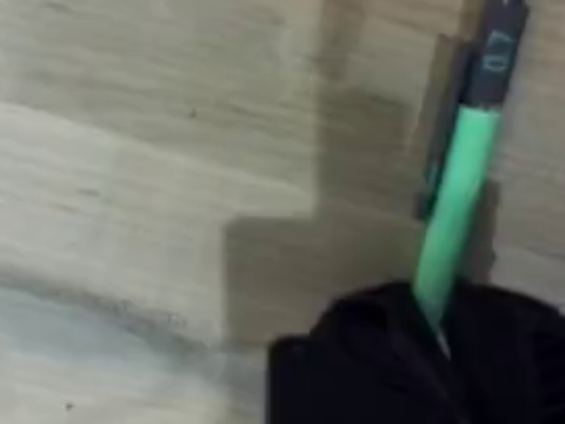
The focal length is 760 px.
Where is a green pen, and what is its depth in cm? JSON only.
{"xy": [482, 71], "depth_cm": 17.4}
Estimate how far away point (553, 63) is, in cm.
18.3
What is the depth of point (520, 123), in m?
0.190
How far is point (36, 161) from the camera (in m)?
0.187
